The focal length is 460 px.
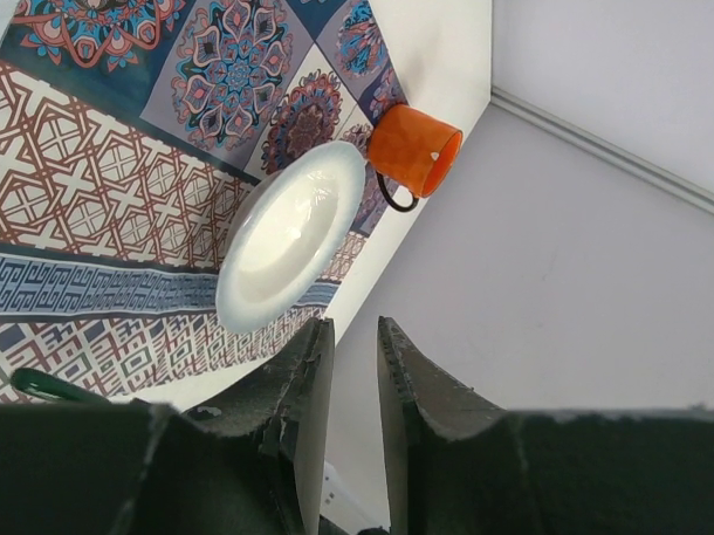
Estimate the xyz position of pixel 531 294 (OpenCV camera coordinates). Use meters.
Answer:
(0.366, 0.056, 0.962)

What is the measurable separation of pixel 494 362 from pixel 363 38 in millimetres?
754

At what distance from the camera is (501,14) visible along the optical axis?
2.312ft

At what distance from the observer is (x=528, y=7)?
652 mm

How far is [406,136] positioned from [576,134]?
0.581m

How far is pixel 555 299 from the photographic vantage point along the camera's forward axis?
0.949 metres

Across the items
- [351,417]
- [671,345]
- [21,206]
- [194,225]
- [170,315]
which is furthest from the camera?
[351,417]

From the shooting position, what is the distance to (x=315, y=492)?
11.4cm

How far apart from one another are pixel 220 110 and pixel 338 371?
0.829 meters

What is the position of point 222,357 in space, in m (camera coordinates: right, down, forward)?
(-0.158, 0.106, 0.538)

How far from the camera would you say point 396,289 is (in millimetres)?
1026

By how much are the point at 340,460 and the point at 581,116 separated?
2.917 ft

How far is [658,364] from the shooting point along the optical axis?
89.0cm

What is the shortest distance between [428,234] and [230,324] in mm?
670

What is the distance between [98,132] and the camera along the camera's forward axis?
24.2 cm

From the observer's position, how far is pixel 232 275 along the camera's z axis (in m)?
0.369

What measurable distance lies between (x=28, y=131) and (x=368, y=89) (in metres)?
0.327

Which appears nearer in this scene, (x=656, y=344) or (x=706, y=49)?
(x=706, y=49)

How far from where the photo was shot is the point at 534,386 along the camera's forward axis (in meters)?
0.947

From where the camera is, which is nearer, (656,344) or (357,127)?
(357,127)

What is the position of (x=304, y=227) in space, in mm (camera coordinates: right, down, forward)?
(-57, -43, 500)

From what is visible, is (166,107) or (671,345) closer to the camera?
(166,107)

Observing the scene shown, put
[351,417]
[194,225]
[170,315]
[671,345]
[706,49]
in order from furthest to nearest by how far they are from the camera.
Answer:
[351,417] → [671,345] → [706,49] → [170,315] → [194,225]
